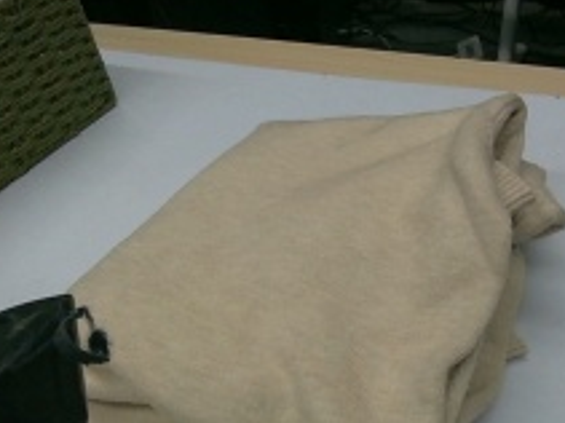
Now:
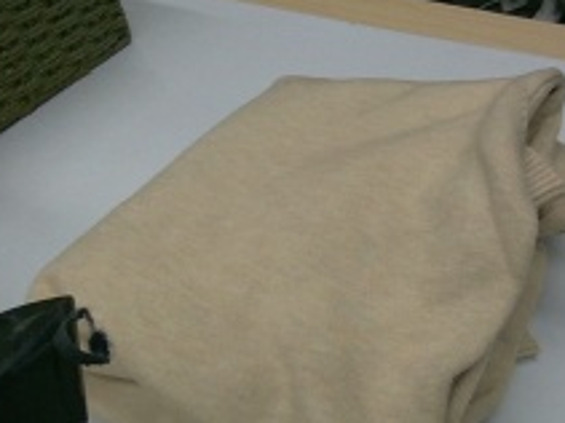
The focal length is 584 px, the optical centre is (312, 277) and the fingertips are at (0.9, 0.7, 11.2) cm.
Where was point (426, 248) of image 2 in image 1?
[411, 257]
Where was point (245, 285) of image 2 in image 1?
[244, 304]
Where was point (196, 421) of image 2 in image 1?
out of view
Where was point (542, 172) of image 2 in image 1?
[511, 182]
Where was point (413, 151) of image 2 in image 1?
[392, 174]
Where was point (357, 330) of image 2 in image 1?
[354, 336]
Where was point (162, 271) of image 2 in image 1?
[165, 298]
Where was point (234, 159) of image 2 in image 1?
[225, 195]
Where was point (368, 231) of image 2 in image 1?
[356, 247]
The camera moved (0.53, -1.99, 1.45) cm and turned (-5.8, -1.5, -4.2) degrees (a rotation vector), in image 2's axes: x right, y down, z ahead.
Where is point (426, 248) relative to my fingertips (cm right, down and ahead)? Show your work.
Match in image 1: (411, 257)
Lens distortion: small
Without the rotation = (411, 257) rotated by (5.8, 1.5, 4.2) degrees = (431, 205)
Parallax in y = 205 - 248 = -43 px
Pixels from centre = 205 - 277 = -72 px
Depth = (focal length · move down - pixels from centre · move ahead) / parallax = (584 · (-1.99) - (-72) · 1.45) / (-43) = (-1162.16 - (-104.4)) / (-43) = -1057.76 / (-43) = 24.6 cm
Right of the camera = (x - centre x) · depth / focal length = (426 - 312) · 24.6 / 584 = 4.8 cm
Down from the camera = (y - centre y) · depth / focal length = (248 - 277) · 24.6 / 584 = -1.2 cm
Offset = (right, down, depth) - fingertips = (4.8, -1.2, 24.6) - (0.9, 0.7, 11.2) = (3.9, -1.9, 13.4) cm
Between the fingers? no
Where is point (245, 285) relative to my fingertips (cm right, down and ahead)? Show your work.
Match in image 1: (244, 304)
Lens distortion: small
Without the rotation = (244, 304) rotated by (5.8, 1.5, 4.2) degrees = (260, 240)
Parallax in y = 240 - 285 = -45 px
Pixels from centre = 240 - 277 = -37 px
Depth = (focal length · move down - pixels from centre · move ahead) / parallax = (584 · (-1.99) - (-37) · 1.45) / (-45) = (-1162.16 - (-53.65)) / (-45) = -1108.51 / (-45) = 24.6 cm
Right of the camera = (x - centre x) · depth / focal length = (245 - 312) · 24.6 / 584 = -2.8 cm
Down from the camera = (y - centre y) · depth / focal length = (285 - 277) · 24.6 / 584 = 0.3 cm
Offset = (right, down, depth) - fingertips = (-2.8, 0.3, 24.6) - (0.9, 0.7, 11.2) = (-3.7, -0.4, 13.4) cm
Between the fingers? no
